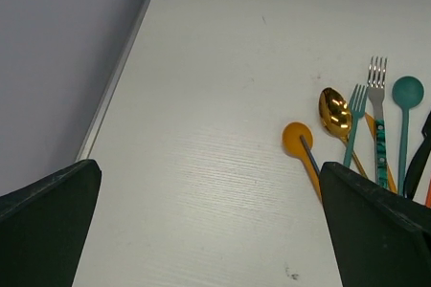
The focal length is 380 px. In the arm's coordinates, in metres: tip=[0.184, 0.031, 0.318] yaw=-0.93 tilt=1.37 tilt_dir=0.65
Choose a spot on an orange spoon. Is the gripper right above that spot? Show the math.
Orange spoon: at (296, 141)
Spot straight below the gripper: (229, 268)
Gap right in the image ≈ 0.088 m
Gap up in the image ≈ 0.155 m
Image right, in the arm's axes = (cos(yaw), sin(yaw)) = (cos(-0.93), sin(-0.93)) = (0.598, -0.802)
Image up, in the arm's axes = (-sin(yaw), cos(yaw)) = (0.802, 0.598)
Move = gap right × image right + gap up × image up = 0.088 × (0.598, -0.802) + 0.155 × (0.802, 0.598) = (0.177, 0.022) m
Target = tip + move = (0.184, 0.031) + (0.177, 0.022) = (0.361, 0.053) m
Length of the move = √(0.177² + 0.022²) = 0.178 m
Lined up (within 0.02 m)? 0.178 ≥ 0.02, so no
